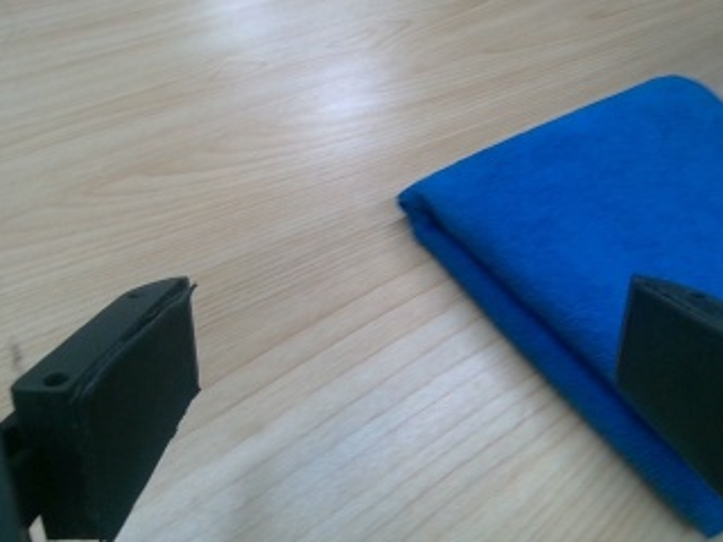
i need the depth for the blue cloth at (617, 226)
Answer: Close to 18.0 cm.
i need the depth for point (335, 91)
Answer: Close to 25.0 cm.
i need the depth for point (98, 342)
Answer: Close to 6.7 cm.
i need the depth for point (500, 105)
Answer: Close to 25.2 cm.
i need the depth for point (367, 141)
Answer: Close to 22.8 cm.
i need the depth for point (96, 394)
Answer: Close to 6.1 cm.
